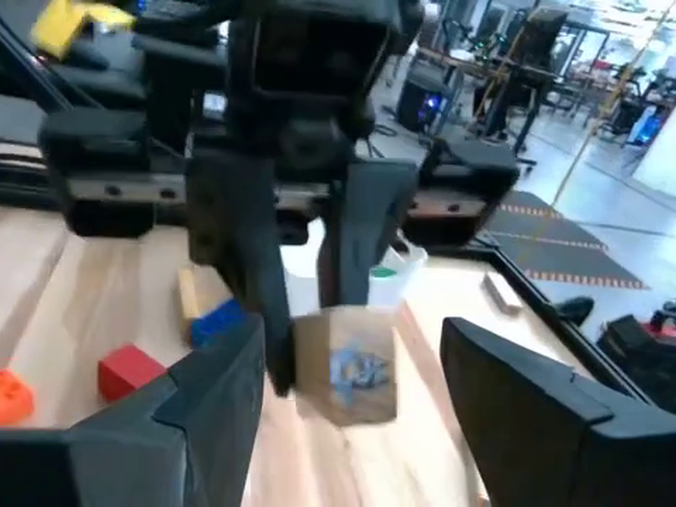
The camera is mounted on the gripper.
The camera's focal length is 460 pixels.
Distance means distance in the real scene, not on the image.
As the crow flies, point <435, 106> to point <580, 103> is 1837 millimetres.
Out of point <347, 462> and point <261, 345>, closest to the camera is point <261, 345>.
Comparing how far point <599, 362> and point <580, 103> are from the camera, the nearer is point <599, 362>.
